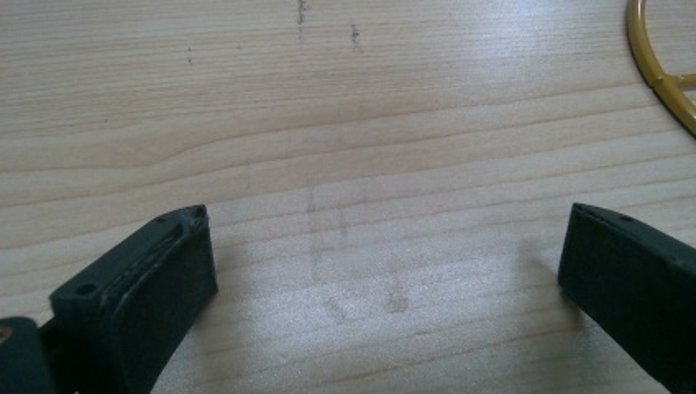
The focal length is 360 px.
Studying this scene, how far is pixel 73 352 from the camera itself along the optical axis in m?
0.055

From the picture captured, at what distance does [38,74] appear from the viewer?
148mm

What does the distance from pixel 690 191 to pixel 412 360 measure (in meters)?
0.114

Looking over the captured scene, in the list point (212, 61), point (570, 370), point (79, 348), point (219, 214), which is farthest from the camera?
point (212, 61)

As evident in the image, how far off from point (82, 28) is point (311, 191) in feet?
0.440

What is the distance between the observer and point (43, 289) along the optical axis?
0.108 m

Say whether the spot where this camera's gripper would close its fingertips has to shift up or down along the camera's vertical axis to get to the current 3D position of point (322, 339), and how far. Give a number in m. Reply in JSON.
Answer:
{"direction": "down", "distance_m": 0.033}

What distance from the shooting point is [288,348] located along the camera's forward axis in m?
0.102

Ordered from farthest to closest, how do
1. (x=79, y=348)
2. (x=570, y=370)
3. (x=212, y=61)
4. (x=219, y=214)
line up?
(x=212, y=61)
(x=219, y=214)
(x=570, y=370)
(x=79, y=348)

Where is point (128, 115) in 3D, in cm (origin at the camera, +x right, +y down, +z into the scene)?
(-8.6, -3.2, 13.9)

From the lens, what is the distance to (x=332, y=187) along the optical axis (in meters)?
0.125

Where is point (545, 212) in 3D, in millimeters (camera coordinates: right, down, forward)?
(67, 5, 121)

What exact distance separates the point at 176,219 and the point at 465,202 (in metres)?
0.090

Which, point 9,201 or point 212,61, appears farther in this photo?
point 212,61

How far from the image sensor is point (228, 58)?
15.2cm

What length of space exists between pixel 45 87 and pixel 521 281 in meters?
0.194

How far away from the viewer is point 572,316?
102 mm

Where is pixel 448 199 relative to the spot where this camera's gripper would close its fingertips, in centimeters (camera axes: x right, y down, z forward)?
(2.5, -0.7, 1.0)

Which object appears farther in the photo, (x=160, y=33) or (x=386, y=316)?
(x=160, y=33)

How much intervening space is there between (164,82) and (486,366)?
15.6 centimetres

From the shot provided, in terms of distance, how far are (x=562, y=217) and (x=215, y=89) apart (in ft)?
0.455

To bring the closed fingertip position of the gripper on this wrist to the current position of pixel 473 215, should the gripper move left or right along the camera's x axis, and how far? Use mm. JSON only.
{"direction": "right", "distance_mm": 33}

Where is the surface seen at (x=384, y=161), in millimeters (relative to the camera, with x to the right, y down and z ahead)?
(13, -13, 130)

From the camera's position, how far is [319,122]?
138 mm

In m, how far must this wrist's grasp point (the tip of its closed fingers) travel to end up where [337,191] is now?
0.020

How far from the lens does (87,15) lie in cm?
16.2

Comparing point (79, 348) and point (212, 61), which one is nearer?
point (79, 348)
